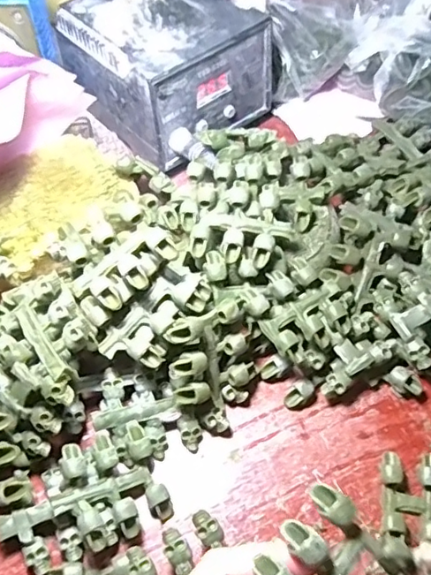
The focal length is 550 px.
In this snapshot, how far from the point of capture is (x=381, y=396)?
1.155ft

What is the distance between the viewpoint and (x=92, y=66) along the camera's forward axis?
0.44 m

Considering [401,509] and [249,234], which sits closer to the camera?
[401,509]

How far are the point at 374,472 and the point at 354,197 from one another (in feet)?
0.67

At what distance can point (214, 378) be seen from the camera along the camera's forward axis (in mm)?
334

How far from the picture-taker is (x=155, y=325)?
316 millimetres

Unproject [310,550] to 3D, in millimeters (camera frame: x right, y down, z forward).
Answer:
(38, 107, 219)

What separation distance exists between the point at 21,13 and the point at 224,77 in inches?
6.37

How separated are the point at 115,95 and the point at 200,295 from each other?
19.3 centimetres

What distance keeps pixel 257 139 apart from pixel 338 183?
0.07 metres

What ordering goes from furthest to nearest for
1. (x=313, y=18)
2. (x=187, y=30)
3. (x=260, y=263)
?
(x=313, y=18), (x=187, y=30), (x=260, y=263)

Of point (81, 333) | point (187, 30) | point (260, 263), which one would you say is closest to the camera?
point (81, 333)

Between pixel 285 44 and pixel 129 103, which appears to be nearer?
pixel 129 103

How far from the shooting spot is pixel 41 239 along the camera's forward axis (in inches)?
14.67

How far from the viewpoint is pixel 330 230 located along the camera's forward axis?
38.6 cm

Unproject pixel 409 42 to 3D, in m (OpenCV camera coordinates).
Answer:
(0.148, -0.187, 0.439)

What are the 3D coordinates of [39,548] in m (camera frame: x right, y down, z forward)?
(-0.096, 0.143, 0.291)

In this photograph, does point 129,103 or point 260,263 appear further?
point 129,103

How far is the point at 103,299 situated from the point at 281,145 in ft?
0.60

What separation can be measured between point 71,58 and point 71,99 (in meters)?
0.08

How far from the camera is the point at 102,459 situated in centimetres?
30.3

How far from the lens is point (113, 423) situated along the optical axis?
321 mm

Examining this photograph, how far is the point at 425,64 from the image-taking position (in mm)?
447
